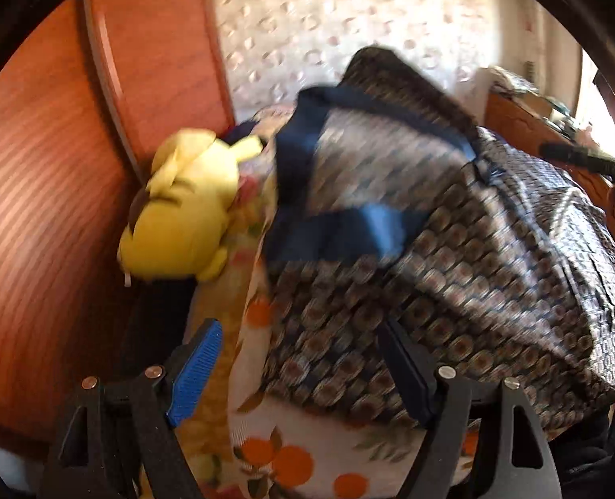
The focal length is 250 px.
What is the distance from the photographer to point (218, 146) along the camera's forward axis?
524 mm

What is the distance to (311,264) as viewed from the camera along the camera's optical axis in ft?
0.529

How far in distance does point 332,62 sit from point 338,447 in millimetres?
2090

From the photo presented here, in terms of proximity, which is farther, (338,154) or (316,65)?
(316,65)

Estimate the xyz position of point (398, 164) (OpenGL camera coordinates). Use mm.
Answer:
(67, 63, -166)

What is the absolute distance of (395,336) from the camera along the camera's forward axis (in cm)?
9.1

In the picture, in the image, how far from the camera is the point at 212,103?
0.854 m

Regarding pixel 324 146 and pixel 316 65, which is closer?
pixel 324 146

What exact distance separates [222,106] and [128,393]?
3.901 feet

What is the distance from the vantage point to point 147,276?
0.418 meters

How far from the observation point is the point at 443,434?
4.3 centimetres

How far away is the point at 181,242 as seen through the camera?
0.397 m

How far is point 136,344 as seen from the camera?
35.6 centimetres

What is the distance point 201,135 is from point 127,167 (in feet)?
0.755

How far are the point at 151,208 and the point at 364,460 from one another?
1.497 feet

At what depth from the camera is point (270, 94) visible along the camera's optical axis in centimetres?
173.6

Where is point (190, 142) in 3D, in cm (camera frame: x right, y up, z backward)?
(-24.4, 22.9, -44.5)

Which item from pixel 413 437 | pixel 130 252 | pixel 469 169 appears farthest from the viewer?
pixel 130 252

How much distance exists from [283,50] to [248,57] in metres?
0.286

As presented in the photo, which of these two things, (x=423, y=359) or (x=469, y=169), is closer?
(x=423, y=359)

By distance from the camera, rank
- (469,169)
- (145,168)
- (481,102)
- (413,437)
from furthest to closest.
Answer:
(481,102) → (145,168) → (469,169) → (413,437)

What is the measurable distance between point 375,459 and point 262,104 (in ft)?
7.236

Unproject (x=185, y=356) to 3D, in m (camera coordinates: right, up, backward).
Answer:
(-0.047, -0.041, -0.081)
